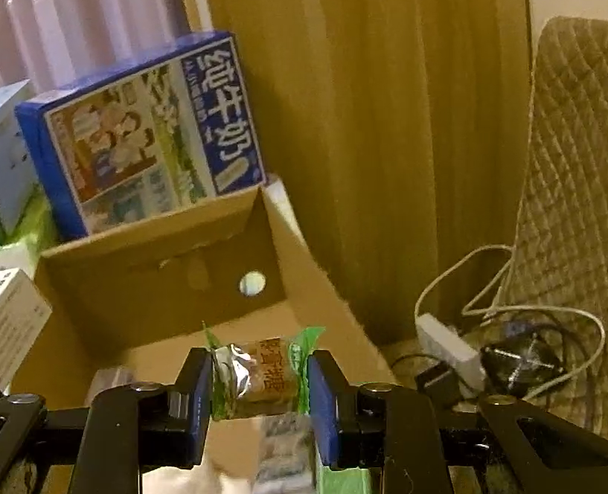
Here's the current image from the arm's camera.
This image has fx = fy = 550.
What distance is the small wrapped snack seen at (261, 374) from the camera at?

5.5 in

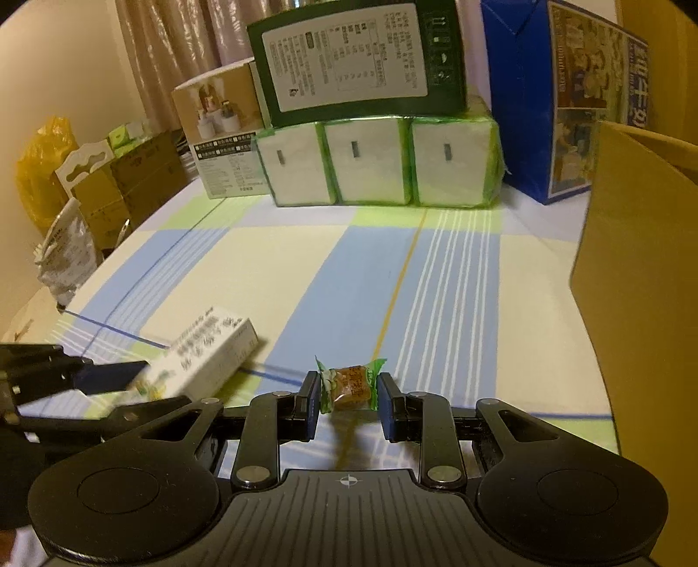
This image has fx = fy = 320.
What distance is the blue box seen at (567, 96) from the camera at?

8.5 in

